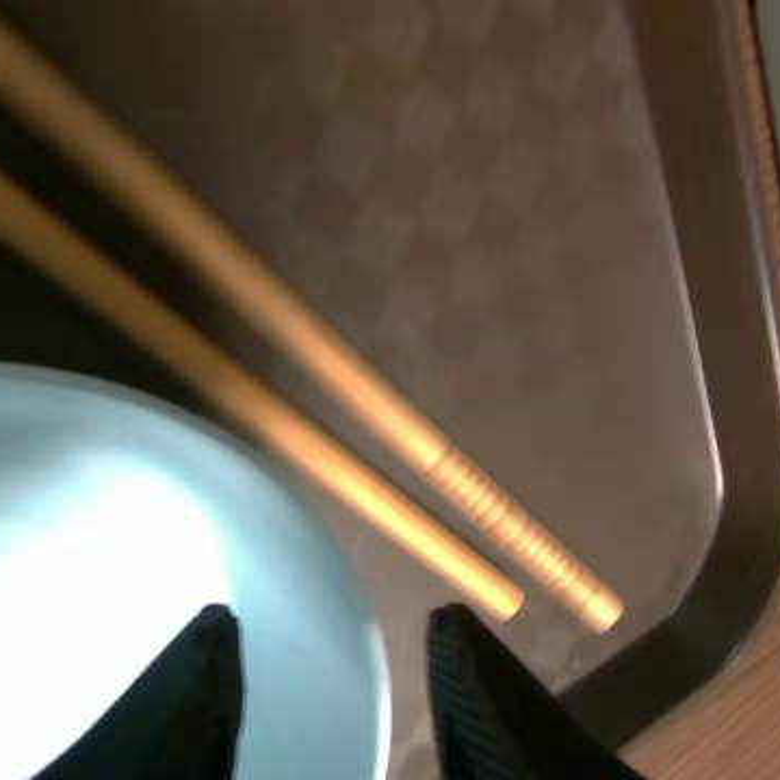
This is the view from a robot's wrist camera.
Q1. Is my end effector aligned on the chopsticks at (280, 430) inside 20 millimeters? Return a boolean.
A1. true

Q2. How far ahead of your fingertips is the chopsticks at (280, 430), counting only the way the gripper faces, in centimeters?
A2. approx. 5.3 centimeters

